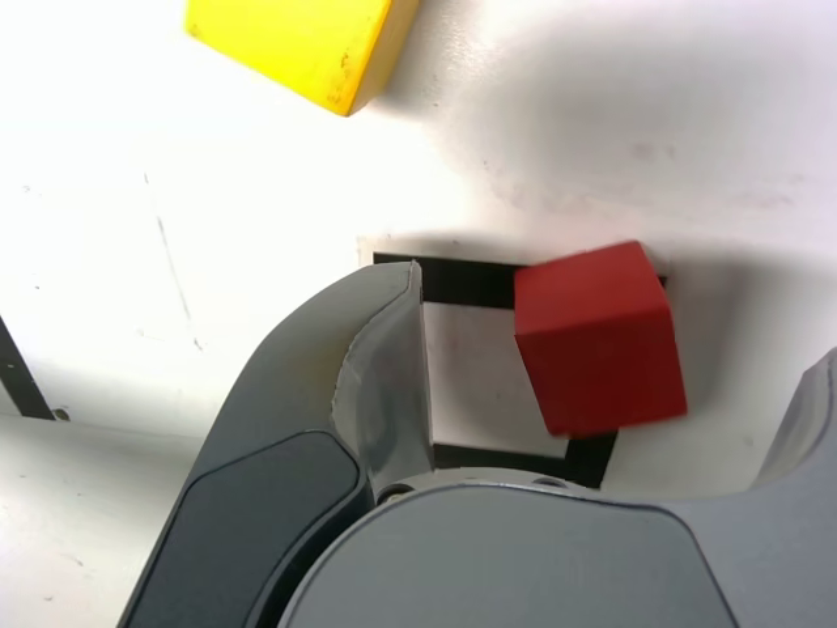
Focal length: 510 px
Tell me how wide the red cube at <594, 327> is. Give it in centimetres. roughly 3.9 cm
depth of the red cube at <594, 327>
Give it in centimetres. Looks like 13.3 cm.
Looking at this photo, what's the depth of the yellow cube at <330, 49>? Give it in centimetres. Its depth is about 10.8 cm.
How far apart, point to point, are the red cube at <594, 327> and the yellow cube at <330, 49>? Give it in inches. My estimate is 3.6 in.
